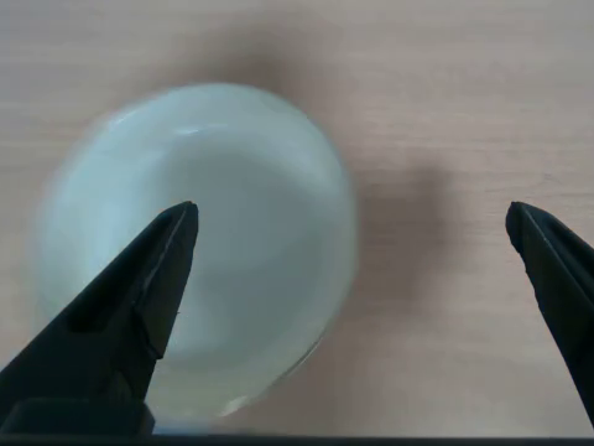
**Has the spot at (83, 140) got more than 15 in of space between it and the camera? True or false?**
False.

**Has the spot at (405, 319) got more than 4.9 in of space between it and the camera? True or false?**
True.

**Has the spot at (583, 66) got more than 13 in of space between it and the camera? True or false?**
False.

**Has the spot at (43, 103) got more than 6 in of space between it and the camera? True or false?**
True.

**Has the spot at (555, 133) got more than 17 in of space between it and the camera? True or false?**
False.

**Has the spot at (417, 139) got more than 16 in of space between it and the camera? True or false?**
False.

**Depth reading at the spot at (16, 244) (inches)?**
Approx. 9.5 in.

